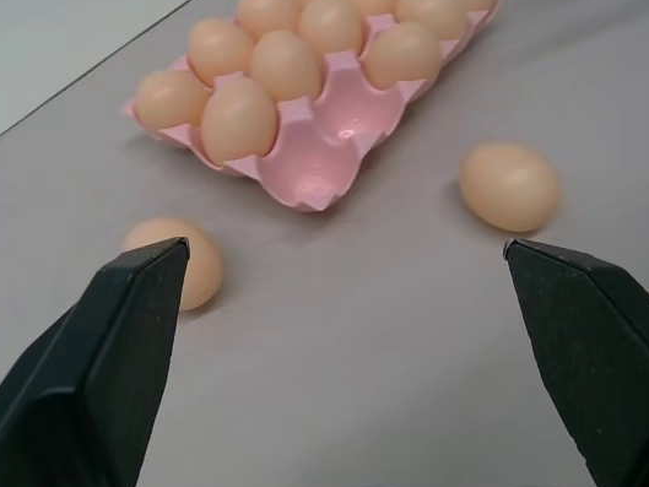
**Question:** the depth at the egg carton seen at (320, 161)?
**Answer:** Around 24.5 centimeters

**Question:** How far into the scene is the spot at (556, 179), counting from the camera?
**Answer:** Around 21.7 centimeters

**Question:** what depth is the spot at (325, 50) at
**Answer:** Around 27.0 centimeters

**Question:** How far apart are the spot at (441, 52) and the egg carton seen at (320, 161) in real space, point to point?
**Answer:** Around 9.3 centimeters

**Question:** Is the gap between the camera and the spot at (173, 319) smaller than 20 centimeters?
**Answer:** Yep

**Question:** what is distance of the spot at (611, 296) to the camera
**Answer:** Around 7.4 centimeters

